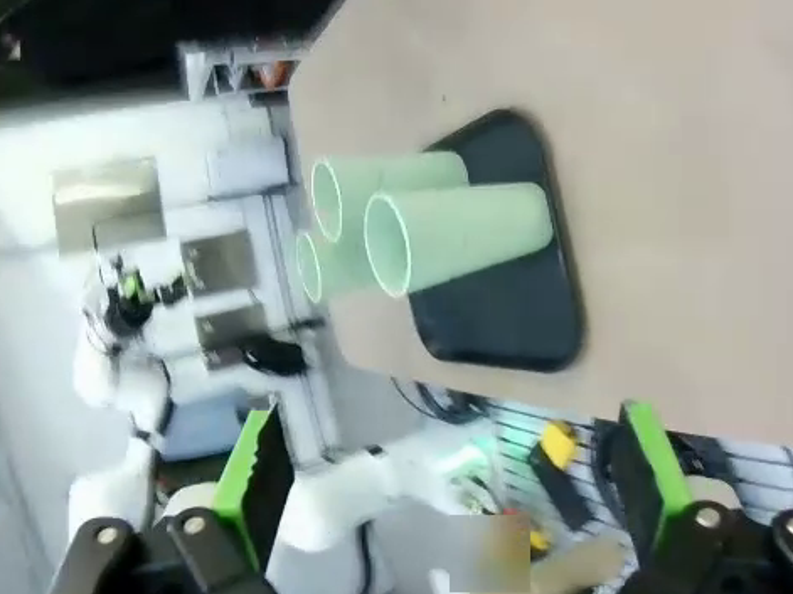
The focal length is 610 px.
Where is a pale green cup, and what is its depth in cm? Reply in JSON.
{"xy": [426, 236], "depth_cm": 48.2}
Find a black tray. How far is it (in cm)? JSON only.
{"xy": [509, 315], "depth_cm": 65.5}
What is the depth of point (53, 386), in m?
3.48
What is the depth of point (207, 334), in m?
4.04
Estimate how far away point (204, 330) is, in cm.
403.2
